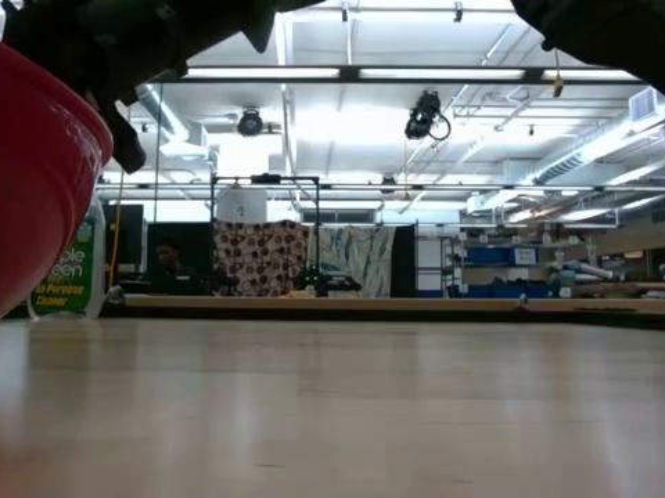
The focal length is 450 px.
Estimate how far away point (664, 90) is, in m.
0.372
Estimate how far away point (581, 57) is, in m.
0.384
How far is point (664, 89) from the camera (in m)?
0.371
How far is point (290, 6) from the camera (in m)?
0.358
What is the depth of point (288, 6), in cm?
35.7
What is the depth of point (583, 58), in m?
0.384
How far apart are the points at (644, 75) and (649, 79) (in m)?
0.005
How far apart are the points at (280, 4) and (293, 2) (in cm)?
1.0
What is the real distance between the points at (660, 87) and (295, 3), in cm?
30.7
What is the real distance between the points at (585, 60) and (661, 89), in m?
0.063
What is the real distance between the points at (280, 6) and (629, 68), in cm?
29.1
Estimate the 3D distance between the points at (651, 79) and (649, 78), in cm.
0.2
